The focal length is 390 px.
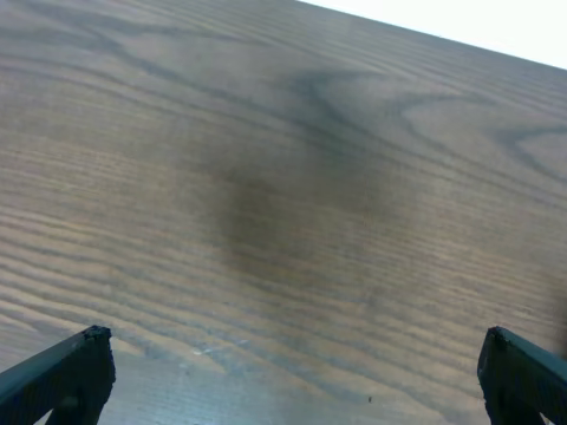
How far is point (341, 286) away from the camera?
0.299m

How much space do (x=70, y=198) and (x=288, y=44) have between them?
0.239m

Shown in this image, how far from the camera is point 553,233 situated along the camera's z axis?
329 millimetres

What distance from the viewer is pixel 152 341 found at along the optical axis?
27.5 cm

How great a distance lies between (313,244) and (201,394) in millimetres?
136

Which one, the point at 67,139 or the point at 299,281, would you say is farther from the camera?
the point at 67,139

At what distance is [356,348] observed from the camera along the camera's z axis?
11.20 inches

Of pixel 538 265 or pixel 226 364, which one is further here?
pixel 538 265

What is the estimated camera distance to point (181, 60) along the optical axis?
0.353 m

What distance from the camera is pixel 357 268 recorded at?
30.4 centimetres

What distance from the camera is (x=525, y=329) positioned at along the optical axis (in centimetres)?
29.9

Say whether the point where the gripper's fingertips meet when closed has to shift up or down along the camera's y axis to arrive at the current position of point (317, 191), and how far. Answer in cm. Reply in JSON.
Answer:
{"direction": "up", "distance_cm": 5.1}

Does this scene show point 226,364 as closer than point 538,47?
Yes

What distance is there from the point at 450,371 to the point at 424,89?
253mm

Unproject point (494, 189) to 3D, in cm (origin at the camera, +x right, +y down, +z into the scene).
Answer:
(18.9, -2.1, 33.8)

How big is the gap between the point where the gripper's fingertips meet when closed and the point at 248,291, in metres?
0.200

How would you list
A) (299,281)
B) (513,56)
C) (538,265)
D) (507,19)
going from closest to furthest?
(299,281), (538,265), (507,19), (513,56)

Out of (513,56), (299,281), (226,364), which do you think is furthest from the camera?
(513,56)

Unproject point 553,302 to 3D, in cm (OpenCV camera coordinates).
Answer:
(22.3, 7.5, 30.8)

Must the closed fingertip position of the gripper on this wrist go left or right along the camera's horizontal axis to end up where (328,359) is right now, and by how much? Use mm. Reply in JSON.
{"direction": "right", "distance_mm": 32}

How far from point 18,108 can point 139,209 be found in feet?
0.460

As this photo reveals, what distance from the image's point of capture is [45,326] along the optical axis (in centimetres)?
27.2

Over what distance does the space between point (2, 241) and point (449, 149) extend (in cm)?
37.5

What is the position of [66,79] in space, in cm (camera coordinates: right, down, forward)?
(-18.9, -11.6, 33.7)

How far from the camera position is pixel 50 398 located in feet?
0.248

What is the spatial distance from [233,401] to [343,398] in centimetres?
7.8

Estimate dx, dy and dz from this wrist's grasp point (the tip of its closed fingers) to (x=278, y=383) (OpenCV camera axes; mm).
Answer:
(-5, 88, 178)
